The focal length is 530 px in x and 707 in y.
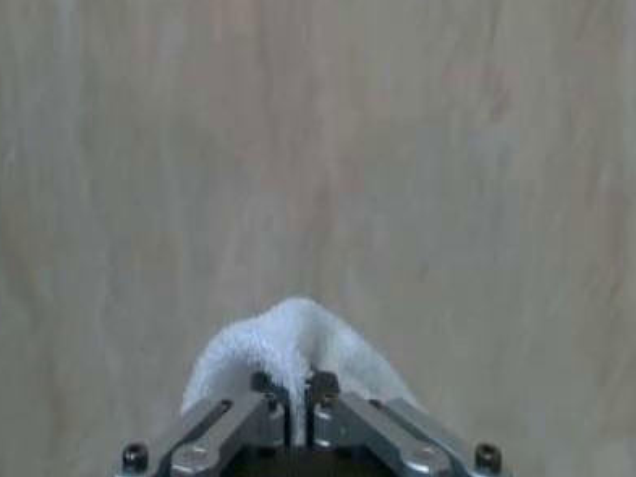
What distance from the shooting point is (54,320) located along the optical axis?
30.0cm

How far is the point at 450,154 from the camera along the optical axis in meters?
0.305

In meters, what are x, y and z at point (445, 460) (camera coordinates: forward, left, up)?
(0.142, -0.033, -0.043)

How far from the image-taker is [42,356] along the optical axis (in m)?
0.303

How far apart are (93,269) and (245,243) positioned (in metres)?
0.091

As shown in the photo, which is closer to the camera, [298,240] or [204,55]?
[204,55]

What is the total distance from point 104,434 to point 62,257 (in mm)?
87

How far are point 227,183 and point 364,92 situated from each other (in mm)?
86

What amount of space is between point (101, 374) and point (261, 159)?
5.48 inches

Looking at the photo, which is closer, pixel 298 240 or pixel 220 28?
pixel 220 28

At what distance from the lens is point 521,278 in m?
0.324

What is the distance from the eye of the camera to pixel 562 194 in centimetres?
31.6

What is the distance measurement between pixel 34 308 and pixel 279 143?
0.536 ft

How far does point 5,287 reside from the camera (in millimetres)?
293

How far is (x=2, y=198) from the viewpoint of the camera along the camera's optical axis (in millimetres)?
283

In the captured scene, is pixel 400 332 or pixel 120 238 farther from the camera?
pixel 400 332

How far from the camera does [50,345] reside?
30.2cm

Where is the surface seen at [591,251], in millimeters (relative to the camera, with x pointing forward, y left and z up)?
(325, -160, -5)

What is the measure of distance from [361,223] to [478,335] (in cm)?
8.9

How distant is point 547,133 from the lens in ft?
1.012

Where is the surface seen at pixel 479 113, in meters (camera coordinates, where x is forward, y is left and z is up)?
(0.302, -0.090, 0.053)
